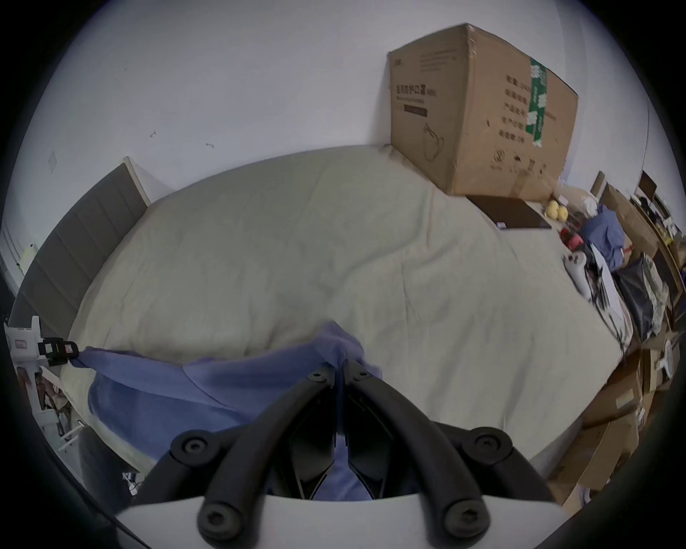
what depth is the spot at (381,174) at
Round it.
Around 59 cm.
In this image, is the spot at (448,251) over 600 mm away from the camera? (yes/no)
No.
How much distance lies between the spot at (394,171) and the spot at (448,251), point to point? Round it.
Around 40 cm.
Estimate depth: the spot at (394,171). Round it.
Around 61 cm.
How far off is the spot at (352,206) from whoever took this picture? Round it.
Around 47 cm.
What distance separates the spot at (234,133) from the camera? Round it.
Around 76 cm.
